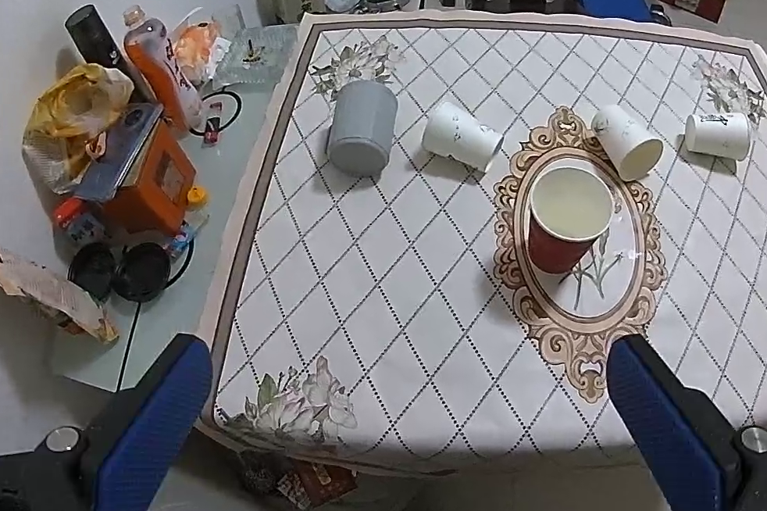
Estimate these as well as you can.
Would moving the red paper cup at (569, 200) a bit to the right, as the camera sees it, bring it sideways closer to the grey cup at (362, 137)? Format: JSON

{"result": "no"}

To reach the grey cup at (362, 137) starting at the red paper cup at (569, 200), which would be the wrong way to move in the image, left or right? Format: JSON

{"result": "right"}

